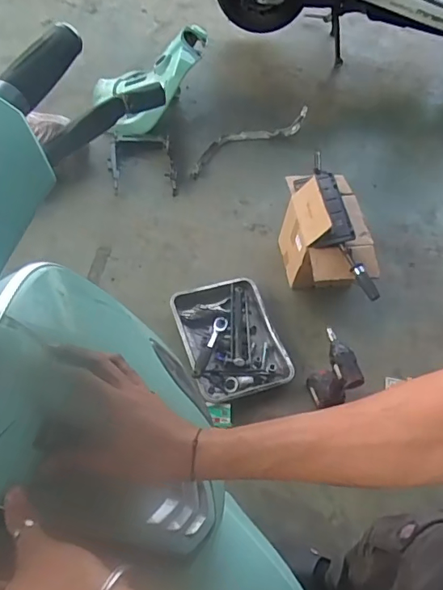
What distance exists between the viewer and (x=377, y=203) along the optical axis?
6.745ft

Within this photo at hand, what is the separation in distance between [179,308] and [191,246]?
314 mm

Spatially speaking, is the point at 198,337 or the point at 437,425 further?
the point at 198,337

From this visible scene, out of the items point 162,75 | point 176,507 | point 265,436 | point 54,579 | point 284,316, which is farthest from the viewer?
point 162,75

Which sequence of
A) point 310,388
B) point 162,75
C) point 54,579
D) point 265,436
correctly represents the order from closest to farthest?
point 54,579, point 265,436, point 310,388, point 162,75

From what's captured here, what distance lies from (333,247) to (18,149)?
1302mm

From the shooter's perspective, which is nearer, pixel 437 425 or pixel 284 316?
pixel 437 425

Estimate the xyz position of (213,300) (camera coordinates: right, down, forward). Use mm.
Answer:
(-26, 18, 1679)

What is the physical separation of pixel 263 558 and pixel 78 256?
1.395m

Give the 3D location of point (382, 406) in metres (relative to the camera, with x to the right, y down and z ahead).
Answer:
(0.127, 0.088, 0.388)

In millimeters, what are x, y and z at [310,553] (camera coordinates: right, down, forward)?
(221, 639, 1218)

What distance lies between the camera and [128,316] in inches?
25.37

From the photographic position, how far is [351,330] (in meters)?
1.721

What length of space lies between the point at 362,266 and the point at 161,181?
39.88 inches

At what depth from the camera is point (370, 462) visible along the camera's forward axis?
1.255 ft

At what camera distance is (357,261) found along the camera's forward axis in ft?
5.099

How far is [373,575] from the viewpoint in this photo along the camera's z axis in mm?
742

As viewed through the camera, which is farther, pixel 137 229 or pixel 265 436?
pixel 137 229

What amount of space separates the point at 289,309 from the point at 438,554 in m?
1.183

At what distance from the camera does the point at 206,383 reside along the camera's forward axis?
1502 mm

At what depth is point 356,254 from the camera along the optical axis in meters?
1.568

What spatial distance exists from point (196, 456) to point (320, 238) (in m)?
1.247

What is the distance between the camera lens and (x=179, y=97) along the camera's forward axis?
2.485m
